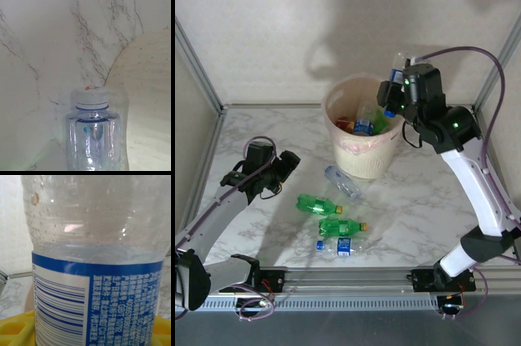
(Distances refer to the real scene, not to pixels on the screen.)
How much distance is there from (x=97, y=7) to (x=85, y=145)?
15.2cm

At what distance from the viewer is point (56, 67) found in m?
0.272

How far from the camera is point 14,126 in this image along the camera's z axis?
0.799 feet

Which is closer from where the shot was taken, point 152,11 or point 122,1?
point 122,1

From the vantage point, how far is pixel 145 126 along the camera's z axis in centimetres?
27.0

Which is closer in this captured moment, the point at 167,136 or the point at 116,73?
the point at 167,136

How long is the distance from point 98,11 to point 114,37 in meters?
0.039

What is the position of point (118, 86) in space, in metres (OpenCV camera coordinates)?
(0.037, 0.001, 0.307)

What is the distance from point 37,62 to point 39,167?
108 millimetres

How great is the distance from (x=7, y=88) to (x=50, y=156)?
92mm

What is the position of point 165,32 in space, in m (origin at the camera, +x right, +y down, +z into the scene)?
(0.095, -0.063, 0.337)

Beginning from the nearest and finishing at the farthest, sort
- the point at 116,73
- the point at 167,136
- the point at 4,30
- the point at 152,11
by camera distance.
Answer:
the point at 4,30 < the point at 167,136 < the point at 116,73 < the point at 152,11

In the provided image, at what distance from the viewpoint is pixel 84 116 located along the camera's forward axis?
10.34 inches

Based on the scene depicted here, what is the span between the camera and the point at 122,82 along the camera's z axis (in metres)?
0.306

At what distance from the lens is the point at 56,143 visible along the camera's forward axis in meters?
0.283

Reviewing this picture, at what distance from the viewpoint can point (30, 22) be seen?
0.246 metres

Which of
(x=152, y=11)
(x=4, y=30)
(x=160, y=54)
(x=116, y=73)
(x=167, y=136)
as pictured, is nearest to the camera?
(x=4, y=30)

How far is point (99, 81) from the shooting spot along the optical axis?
0.319 metres

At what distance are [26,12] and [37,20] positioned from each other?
0.014 metres

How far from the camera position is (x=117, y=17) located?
32.9cm

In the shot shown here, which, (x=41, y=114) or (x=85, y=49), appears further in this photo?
(x=85, y=49)

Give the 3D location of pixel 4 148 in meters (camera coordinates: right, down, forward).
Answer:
(-0.075, 0.059, 0.238)

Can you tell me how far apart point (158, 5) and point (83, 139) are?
22.9 cm
